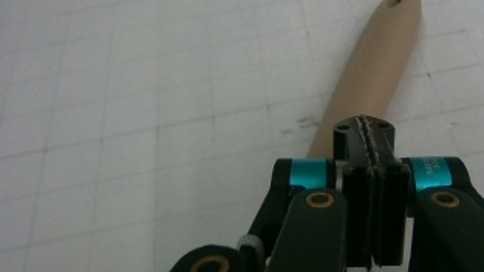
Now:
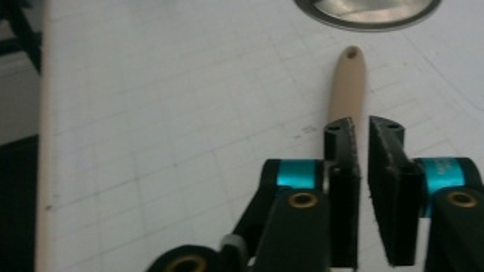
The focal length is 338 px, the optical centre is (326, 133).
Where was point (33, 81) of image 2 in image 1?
out of view
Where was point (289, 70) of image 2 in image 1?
[306, 15]
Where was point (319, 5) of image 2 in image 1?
out of view
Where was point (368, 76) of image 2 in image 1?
[429, 46]
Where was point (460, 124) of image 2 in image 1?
out of view
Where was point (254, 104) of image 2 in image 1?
[238, 63]
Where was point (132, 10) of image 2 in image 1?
out of view
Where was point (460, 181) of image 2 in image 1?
on the gripper
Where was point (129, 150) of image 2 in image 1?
[51, 103]
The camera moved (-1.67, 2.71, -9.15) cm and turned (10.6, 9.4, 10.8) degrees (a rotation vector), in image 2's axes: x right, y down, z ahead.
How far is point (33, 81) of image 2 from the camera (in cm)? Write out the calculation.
Same point in image 1: out of view, so can't triangulate
Depth by eye ≈ 112.9 cm
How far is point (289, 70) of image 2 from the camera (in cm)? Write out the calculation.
Same point in image 1: (306, 15)
Lens distortion: small
Corrected for the turn = (306, 15) rotated by (-10.6, -9.4, -10.8) degrees = (236, 90)
Disparity in x = 236 - 289 = -53 px
Pixels from centre = 236 - 326 = -90 px
Depth = (focal length * move right - pixels from centre * move ahead) / disparity = (338 * (-1.67) - (-90) * (-9.15)) / (-53) = (-564.46 - 823.5) / (-53) = -1387.96 / (-53) = 26.2 cm
